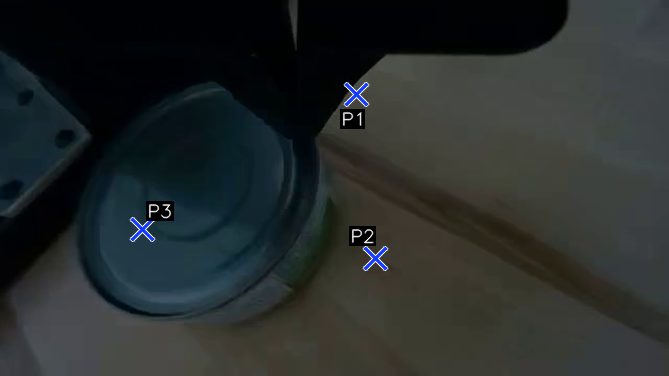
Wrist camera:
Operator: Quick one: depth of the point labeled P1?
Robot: about 14.6 cm
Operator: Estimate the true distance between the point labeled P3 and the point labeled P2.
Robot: about 7.6 cm
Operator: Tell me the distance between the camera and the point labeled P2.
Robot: about 11.4 cm
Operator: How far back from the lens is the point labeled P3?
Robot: about 10.7 cm
